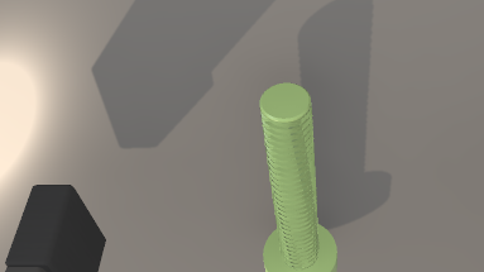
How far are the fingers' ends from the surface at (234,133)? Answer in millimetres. The separation between the fingertips and the surface at (234,133) measures 28 mm.
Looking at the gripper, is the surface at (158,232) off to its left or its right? To line up with the surface at (158,232), the gripper must shift left.
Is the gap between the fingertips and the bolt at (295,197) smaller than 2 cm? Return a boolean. true
